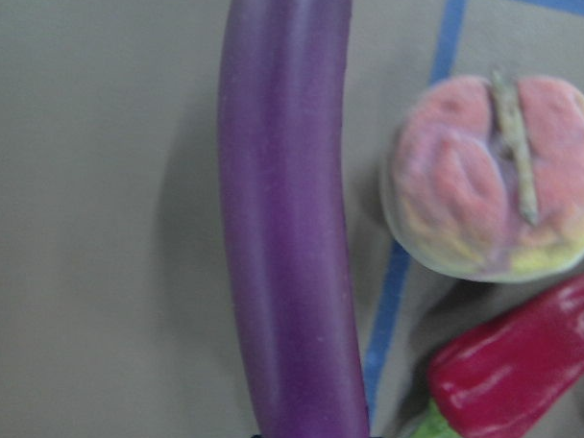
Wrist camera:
- Where along the depth axis is the spot at [483, 242], counting from the camera? Measure in centimetres.
- 14.4 cm
- Find the depth of the spot at [220, 14]. Measure in centimetres.
- 21.5 cm
- Checking: how far is the spot at [93, 129] from the spot at [424, 30]? Measure in centimetres.
- 16.5 cm
- Given the spot at [424, 30] and the spot at [247, 7], return the one farther from the camera.
- the spot at [424, 30]
- Say the depth of the spot at [105, 433]. Measure in centimetres.
- 20.3 cm
- Estimate how far from the lens the spot at [333, 231] is. Measure in centimetres.
- 12.1 cm
